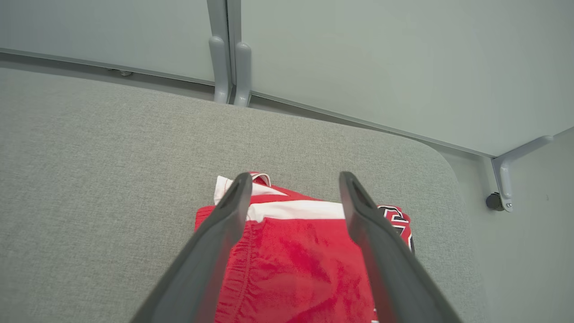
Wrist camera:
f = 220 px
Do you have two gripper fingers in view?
Yes, two.

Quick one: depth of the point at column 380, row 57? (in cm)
55.1

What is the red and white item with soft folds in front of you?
It is a piece of fabric that looks like a garment.

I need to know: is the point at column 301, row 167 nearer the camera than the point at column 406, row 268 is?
nope

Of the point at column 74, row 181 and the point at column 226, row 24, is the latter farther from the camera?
yep

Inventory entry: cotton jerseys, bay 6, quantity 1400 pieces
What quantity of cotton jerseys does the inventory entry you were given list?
The entry lists 1400 pieces.

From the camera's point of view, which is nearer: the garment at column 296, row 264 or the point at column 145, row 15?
garment at column 296, row 264

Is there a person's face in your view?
No, there isn't.

